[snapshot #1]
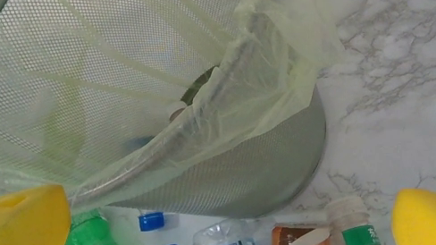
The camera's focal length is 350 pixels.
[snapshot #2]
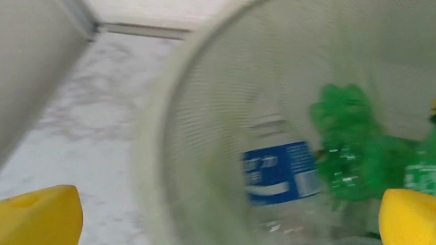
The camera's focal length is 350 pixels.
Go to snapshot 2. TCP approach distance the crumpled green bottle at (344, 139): 19 centimetres
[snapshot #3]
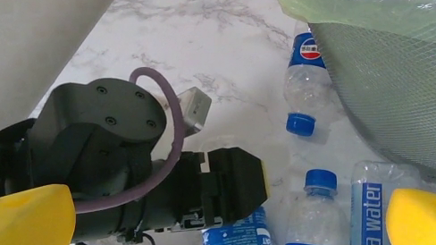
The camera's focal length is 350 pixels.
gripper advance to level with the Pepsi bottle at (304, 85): 28 centimetres
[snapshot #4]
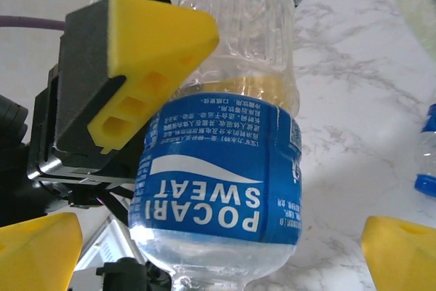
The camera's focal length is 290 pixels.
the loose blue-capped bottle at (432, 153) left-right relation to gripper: right
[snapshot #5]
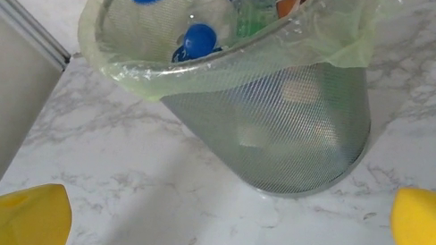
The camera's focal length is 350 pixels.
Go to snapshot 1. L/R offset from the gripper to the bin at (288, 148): 5 centimetres right
